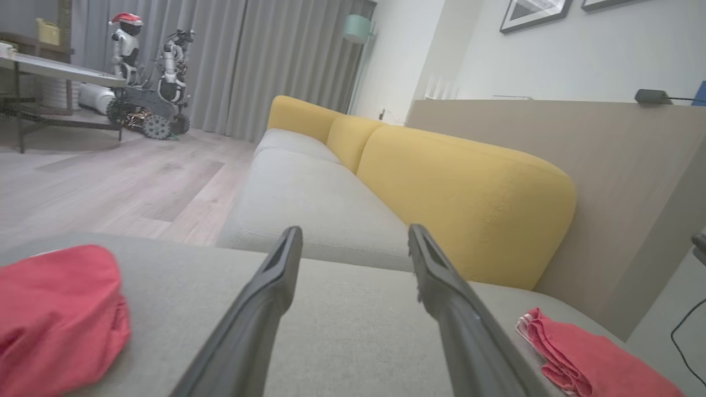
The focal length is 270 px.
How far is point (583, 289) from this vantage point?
70.5cm

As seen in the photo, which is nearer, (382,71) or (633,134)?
(633,134)

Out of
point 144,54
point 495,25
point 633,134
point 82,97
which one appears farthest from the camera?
point 144,54

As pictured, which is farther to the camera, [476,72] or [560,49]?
[476,72]

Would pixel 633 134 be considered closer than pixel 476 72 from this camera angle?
Yes

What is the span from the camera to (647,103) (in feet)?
2.096

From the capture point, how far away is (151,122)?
2.198 metres

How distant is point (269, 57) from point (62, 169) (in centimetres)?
247.1

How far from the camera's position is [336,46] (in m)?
3.221

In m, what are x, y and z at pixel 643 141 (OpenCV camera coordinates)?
(0.732, -0.173, 0.638)

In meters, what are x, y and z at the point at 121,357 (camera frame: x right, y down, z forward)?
(-0.197, 0.125, 0.220)

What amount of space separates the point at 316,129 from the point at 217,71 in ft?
4.773

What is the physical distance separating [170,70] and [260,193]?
2213 millimetres

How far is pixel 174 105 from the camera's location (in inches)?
93.66

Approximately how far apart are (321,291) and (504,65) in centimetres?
169.1

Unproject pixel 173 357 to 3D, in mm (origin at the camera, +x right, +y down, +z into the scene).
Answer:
(-160, 131, 234)

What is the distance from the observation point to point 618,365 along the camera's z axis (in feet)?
1.165

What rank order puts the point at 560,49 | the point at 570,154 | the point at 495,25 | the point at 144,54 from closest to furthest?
the point at 570,154 → the point at 560,49 → the point at 495,25 → the point at 144,54

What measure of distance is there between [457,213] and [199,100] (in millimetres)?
3345

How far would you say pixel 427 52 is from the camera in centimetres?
175.5

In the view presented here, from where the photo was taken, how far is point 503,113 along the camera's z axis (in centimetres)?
109.3

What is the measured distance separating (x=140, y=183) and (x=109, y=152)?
1.830ft

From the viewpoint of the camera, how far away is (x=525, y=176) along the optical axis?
671 millimetres
